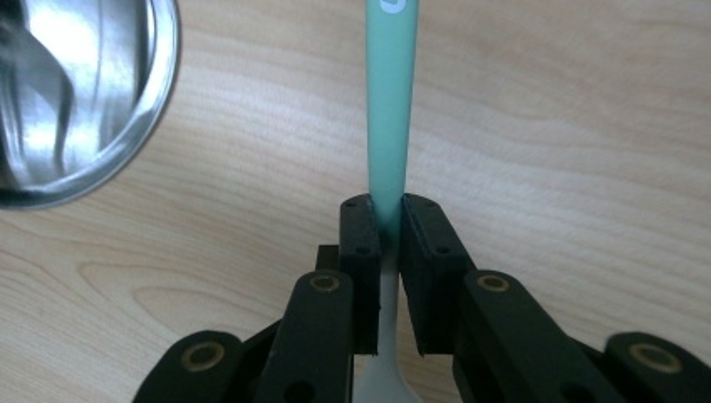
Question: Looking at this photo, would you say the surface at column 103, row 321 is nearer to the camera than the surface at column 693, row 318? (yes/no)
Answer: No

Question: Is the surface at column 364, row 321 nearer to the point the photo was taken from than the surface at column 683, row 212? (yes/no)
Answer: Yes

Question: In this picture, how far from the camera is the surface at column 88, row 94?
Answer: 0.164m

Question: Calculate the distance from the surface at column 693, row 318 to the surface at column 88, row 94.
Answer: 0.268m

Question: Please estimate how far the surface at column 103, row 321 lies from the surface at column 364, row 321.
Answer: 0.143m

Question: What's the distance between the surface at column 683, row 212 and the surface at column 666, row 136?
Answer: 0.030m

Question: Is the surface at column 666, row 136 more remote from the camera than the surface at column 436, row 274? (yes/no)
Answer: Yes

